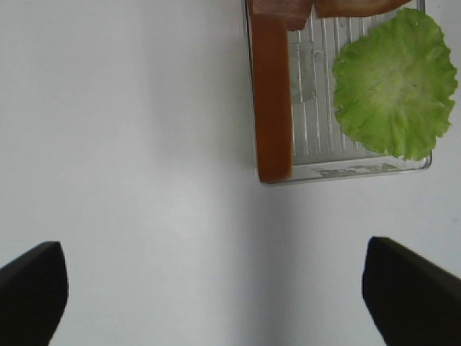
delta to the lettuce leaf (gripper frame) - right by 6.0 inches, up by 1.3 inches, forward by 8.5 inches
